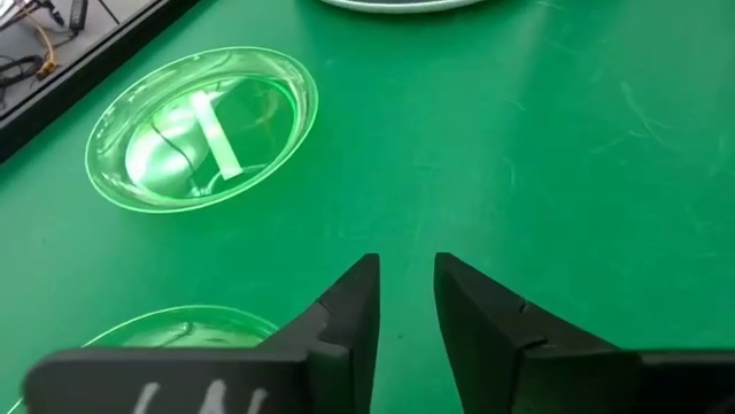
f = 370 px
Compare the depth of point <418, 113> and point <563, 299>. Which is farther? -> Point <418, 113>.
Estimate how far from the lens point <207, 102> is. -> 275 mm.
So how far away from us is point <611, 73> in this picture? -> 250 mm.
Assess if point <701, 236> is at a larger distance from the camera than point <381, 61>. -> Nope.
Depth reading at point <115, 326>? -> 183 mm.
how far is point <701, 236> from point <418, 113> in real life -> 165 mm.
